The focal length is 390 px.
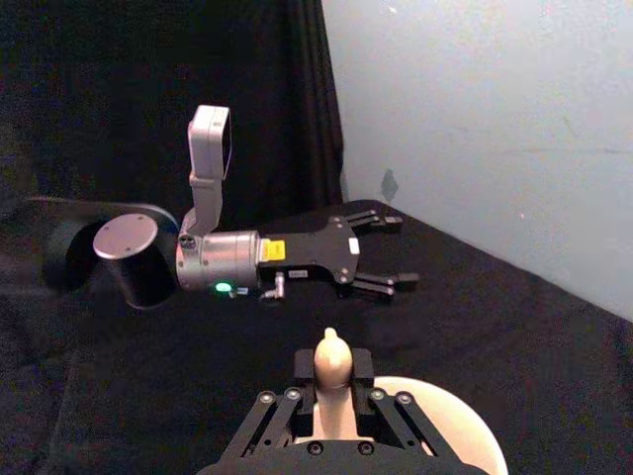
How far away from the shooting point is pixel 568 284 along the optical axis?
489 mm

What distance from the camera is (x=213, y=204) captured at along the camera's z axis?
0.32m

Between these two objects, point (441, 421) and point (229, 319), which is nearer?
point (441, 421)

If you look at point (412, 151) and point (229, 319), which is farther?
point (412, 151)

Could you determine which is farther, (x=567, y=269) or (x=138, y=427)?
(x=567, y=269)

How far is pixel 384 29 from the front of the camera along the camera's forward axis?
700 millimetres

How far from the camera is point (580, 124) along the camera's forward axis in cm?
42.6

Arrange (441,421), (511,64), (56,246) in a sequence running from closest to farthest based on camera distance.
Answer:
(441,421) < (56,246) < (511,64)

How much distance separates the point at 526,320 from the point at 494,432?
0.17 metres

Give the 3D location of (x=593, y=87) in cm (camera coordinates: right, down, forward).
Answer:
(29.1, -15.7, 40.2)

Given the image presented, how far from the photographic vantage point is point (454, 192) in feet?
2.12

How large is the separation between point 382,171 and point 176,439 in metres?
0.65

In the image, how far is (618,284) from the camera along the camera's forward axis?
0.43 m

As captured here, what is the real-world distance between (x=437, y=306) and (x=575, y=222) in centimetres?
19.0

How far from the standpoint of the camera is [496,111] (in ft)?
1.72

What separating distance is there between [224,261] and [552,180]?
403mm

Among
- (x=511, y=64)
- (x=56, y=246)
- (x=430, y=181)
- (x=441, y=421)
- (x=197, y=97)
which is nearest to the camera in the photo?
(x=441, y=421)

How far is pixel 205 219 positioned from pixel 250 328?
216mm

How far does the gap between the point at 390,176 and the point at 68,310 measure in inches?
29.16

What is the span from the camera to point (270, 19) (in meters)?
0.88

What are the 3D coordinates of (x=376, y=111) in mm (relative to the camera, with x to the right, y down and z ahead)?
(127, -260, 798)

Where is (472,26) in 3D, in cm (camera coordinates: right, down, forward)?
(21.4, -28.7, 52.3)

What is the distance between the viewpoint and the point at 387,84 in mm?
739
